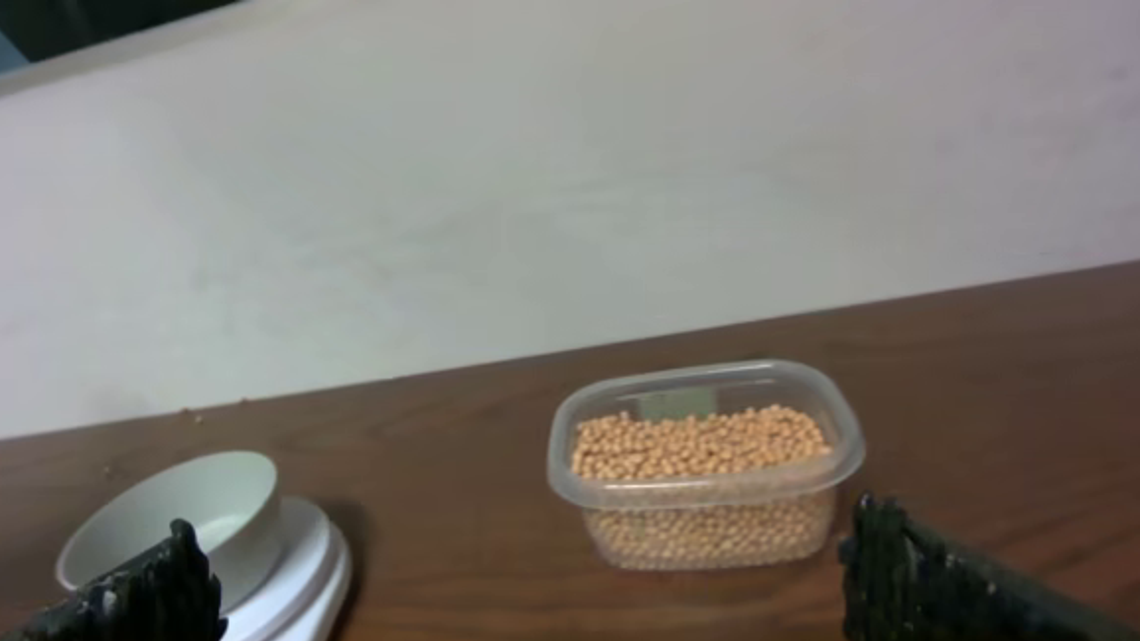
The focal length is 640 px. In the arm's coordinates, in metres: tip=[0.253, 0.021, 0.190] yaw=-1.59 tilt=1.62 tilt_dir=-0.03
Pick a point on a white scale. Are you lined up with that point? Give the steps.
White scale: at (285, 618)
Where the gripper would land if lowered vertically: below the picture
Offset right in the picture ≈ -0.163 m
Offset up in the picture ≈ 0.188 m
Picture right, in the arm's axes = (cos(yaw), sin(yaw)) = (cos(-1.59), sin(-1.59)) = (-0.019, -1.000)
Picture up, in the arm's axes = (-sin(yaw), cos(yaw)) = (1.000, -0.019)
Move = offset right × picture right + offset up × picture up = -0.163 × (-0.019, -1.000) + 0.188 × (1.000, -0.019) = (0.191, 0.159) m
Target = tip + move = (0.253, 0.021) + (0.191, 0.159) = (0.444, 0.180) m
Length of the move = √(0.191² + 0.159²) = 0.249 m
Lined up (within 0.02 m)? 0.249 ≥ 0.02, so no
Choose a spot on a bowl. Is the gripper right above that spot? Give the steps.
Bowl: at (213, 492)
Where the gripper would land if lowered vertically: below the picture
Offset right in the picture ≈ -0.227 m
Offset up in the picture ≈ 0.273 m
Picture right, in the arm's axes = (cos(yaw), sin(yaw)) = (cos(-1.59), sin(-1.59)) = (-0.019, -1.000)
Picture up, in the arm's axes = (-sin(yaw), cos(yaw)) = (1.000, -0.019)
Move = offset right × picture right + offset up × picture up = -0.227 × (-0.019, -1.000) + 0.273 × (1.000, -0.019) = (0.277, 0.222) m
Target = tip + move = (0.253, 0.021) + (0.277, 0.222) = (0.530, 0.243) m
Length of the move = √(0.277² + 0.222²) = 0.355 m
Lined up (within 0.02 m)? 0.355 ≥ 0.02, so no
